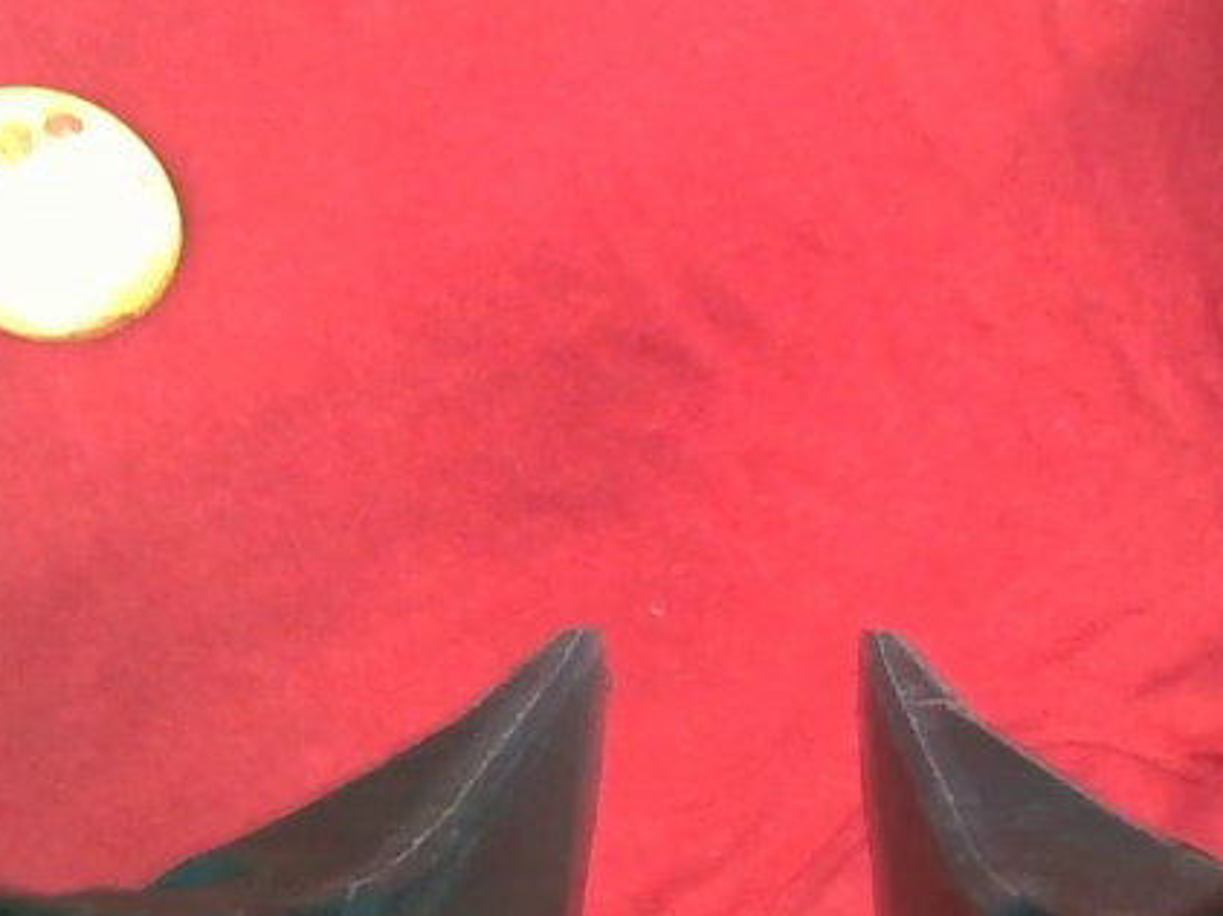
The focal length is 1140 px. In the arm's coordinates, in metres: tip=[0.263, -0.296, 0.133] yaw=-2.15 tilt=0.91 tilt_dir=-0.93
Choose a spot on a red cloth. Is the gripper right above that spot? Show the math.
Red cloth: at (757, 233)
Going straight down, the gripper lands at: (542, 581)
Error right in the picture ≈ 0.051 m
Error up in the picture ≈ 0.080 m
Picture right, in the arm's axes = (cos(yaw), sin(yaw)) = (cos(-2.15), sin(-2.15)) = (-0.547, -0.837)
Picture up, in the arm's axes = (-sin(yaw), cos(yaw)) = (0.837, -0.547)
Move = error right × picture right + error up × picture up = 0.051 × (-0.547, -0.837) + 0.080 × (0.837, -0.547) = (0.039, -0.086) m
Target = tip + move = (0.263, -0.296) + (0.039, -0.086) = (0.302, -0.382) m
Length of the move = √(0.039² + (-0.086)²) = 0.094 m
Lined up (within 0.02 m)? 0.094 ≥ 0.02, so no
